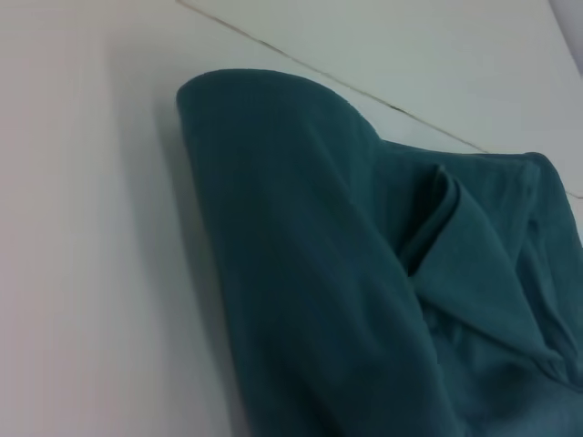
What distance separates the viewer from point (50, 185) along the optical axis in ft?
0.627

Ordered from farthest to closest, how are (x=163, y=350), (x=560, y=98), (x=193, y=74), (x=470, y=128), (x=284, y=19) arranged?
(x=560, y=98) → (x=470, y=128) → (x=284, y=19) → (x=193, y=74) → (x=163, y=350)

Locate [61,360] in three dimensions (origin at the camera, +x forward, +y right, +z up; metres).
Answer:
(0.170, -0.068, -0.042)

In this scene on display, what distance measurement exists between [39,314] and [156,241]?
51 mm

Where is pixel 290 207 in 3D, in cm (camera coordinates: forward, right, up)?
(21.1, 0.2, 0.6)

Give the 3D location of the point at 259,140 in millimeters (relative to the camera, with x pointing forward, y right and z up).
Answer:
(219, -11, 32)

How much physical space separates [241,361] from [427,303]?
132mm

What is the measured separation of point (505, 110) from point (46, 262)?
0.451 m

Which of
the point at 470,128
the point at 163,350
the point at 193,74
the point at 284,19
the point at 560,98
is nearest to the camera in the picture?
the point at 163,350

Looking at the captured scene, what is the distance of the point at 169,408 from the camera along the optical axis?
0.186 metres

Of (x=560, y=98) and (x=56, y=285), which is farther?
(x=560, y=98)

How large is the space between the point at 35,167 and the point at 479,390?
0.244 meters

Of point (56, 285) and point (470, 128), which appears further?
point (470, 128)

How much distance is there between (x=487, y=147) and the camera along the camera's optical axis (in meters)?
0.452

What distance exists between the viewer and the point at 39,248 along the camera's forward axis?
0.179 meters

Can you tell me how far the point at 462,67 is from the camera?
1.606ft

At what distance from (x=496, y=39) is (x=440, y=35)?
13.5cm

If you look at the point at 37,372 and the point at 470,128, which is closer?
the point at 37,372

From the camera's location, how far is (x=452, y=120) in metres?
0.430

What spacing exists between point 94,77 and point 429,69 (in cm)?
29.6

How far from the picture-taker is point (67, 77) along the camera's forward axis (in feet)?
0.704

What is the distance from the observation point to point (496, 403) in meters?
0.301

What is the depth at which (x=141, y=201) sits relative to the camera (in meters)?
0.213
